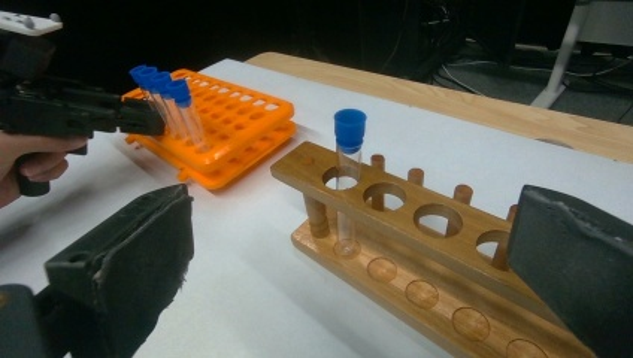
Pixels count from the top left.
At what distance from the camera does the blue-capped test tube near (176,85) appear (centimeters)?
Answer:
26.4 cm
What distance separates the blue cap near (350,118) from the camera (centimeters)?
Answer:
16.4 cm
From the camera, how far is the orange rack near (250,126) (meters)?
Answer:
0.328 m
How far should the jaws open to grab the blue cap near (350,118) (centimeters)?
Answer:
1.4 cm
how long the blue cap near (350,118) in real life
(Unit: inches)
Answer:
0.9 in
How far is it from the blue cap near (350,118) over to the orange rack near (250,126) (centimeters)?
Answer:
18.5 cm
